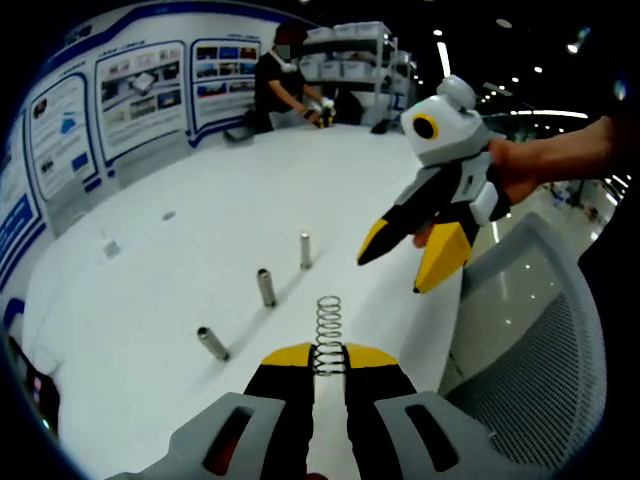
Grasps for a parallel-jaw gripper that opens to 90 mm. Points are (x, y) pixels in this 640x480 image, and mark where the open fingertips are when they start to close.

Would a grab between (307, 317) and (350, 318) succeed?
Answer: Yes

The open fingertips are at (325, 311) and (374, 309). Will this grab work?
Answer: No

